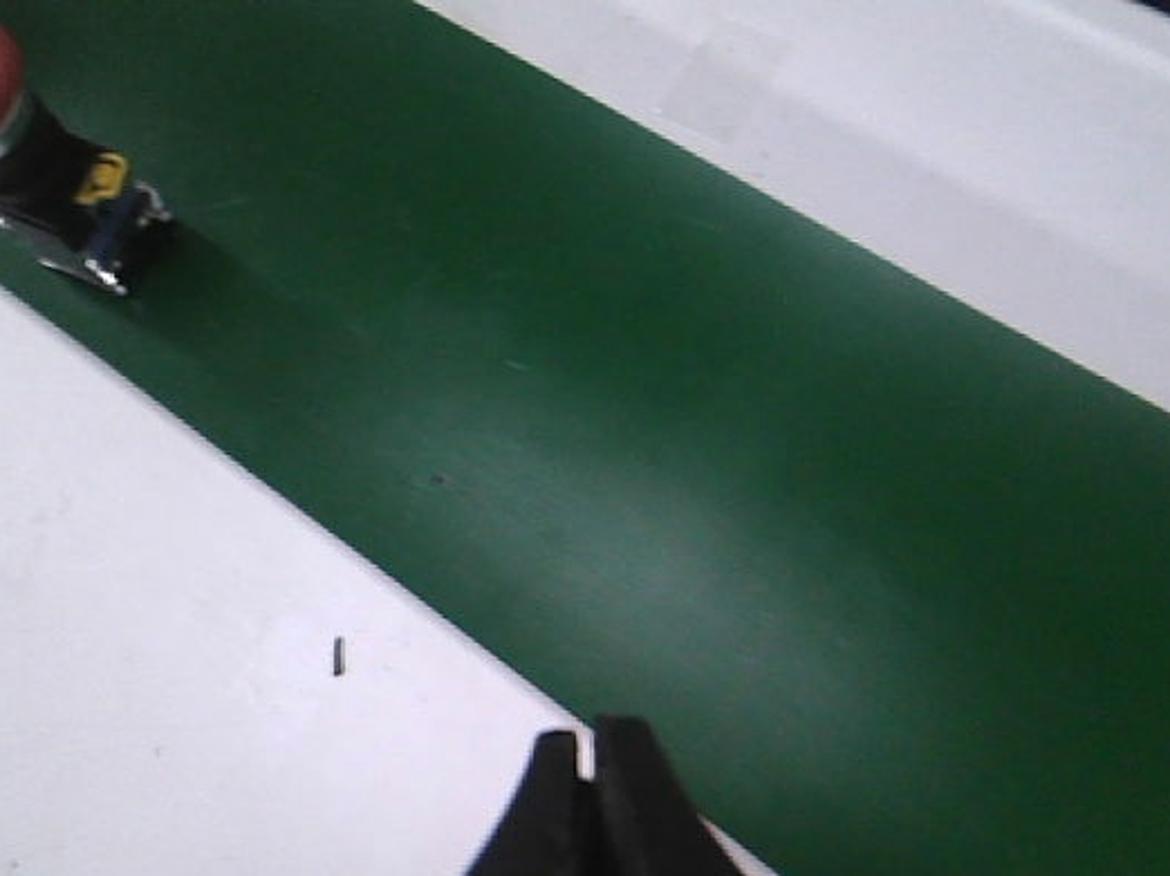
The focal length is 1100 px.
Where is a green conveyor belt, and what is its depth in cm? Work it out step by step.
Position in the image: (951, 617)
Edge pixels: (530, 678), (856, 250)
Size in the image = sqrt((856 - 530)^2 + (678 - 250)^2) = 538 px
Real size: about 14.4 cm
Depth = focal length * real size / size in the image = 1100 * 14.4 / 538 = 29.4 cm
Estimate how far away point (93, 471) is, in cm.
39.9
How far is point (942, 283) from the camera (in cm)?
36.9
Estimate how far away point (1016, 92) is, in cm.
38.8
